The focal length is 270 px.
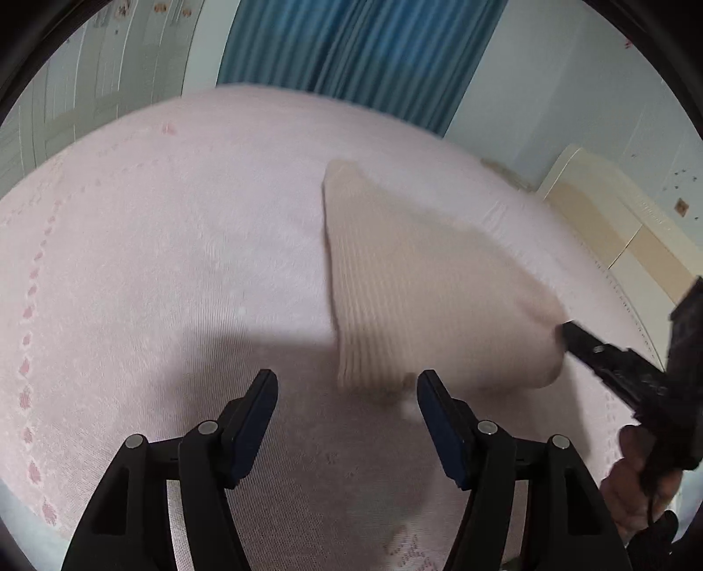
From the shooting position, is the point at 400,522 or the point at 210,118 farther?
the point at 210,118

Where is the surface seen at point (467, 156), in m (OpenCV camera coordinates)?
(0.623, -0.777, 1.175)

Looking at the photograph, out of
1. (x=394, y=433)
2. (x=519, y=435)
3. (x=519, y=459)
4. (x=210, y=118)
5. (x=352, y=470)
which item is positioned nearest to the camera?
(x=519, y=459)

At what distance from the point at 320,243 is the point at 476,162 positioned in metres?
1.32

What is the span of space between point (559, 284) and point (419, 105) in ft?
6.09

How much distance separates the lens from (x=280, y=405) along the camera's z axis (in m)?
0.14

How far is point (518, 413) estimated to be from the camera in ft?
0.65

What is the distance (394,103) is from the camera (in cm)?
161.0

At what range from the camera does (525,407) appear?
205mm

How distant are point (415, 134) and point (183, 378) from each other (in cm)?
131.0

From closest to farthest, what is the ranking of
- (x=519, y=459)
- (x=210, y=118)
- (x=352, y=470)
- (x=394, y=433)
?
(x=519, y=459), (x=352, y=470), (x=394, y=433), (x=210, y=118)

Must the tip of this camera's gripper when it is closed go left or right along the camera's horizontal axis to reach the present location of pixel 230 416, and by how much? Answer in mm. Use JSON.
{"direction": "left", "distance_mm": 40}

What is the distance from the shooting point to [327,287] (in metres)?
0.22

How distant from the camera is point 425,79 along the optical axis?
143.6cm

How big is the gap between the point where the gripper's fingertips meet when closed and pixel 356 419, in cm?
4.2

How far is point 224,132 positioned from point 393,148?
45.7 centimetres

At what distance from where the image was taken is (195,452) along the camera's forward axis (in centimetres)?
6.1

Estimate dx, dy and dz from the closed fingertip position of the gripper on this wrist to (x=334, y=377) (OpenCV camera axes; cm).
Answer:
(-0.9, 1.1, 3.8)

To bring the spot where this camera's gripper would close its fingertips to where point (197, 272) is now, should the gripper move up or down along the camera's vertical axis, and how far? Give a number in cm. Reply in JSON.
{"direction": "up", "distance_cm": 5.9}

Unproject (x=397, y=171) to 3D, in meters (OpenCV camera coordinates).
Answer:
(0.102, -0.279, 0.514)

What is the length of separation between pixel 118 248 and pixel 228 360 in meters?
0.16

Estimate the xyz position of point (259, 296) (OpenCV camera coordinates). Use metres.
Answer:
(-0.065, -0.006, 0.192)

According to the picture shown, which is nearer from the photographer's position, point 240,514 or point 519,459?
point 519,459

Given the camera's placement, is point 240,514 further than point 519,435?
No

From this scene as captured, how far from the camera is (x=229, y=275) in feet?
0.64

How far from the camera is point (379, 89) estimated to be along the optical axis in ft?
5.02

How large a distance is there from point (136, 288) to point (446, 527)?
26.7 centimetres
